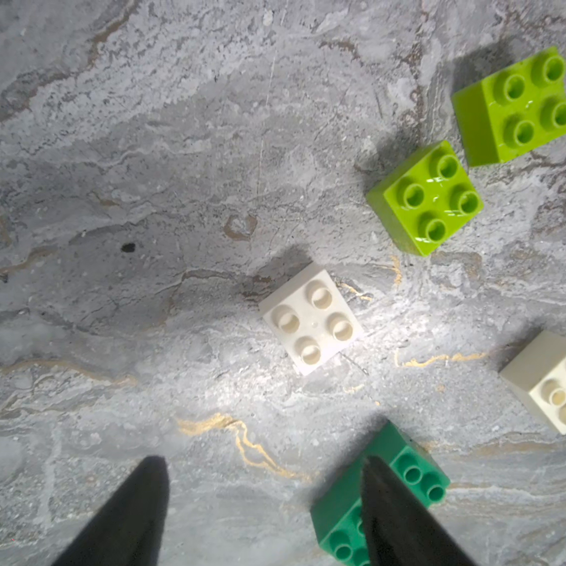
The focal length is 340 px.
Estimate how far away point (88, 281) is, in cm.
15.0
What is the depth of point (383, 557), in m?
0.083
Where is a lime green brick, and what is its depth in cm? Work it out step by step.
Position in the image: (424, 202)
Opposite edges: (399, 166), (455, 232)
Size in the image = √((455 - 399)² + (232 - 166)²) = 87 px
Real size ≈ 3.4 cm
Depth = focal length · real size / size in the image = 340 · 3.4 / 87 = 13.3 cm
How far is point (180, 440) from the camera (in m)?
0.168
